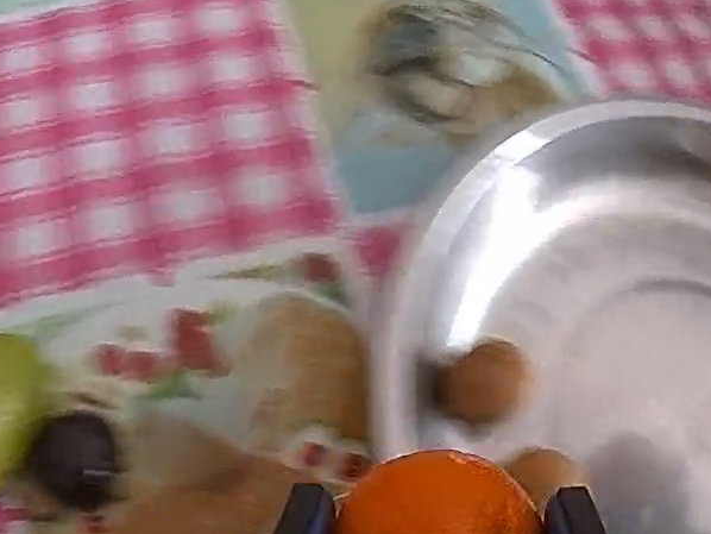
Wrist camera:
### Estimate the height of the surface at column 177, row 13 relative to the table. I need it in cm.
0.0

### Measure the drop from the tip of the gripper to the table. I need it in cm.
8.0

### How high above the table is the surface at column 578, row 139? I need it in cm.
2.7

